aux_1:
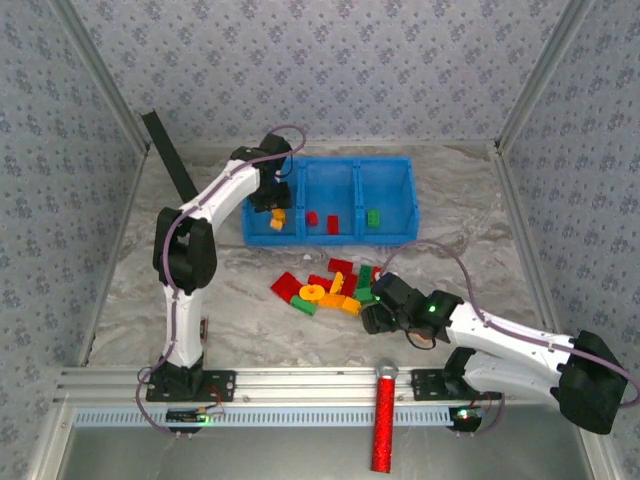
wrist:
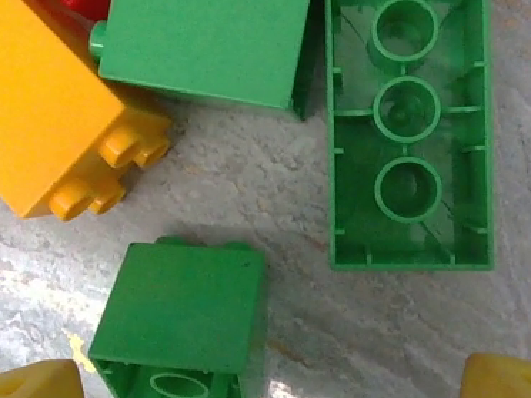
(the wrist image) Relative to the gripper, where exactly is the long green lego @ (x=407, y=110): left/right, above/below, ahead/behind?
To get to the long green lego @ (x=407, y=110): 1.2 in to the right, 1.3 in up and 1.9 in forward.
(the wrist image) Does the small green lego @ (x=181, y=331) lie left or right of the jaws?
That's left.
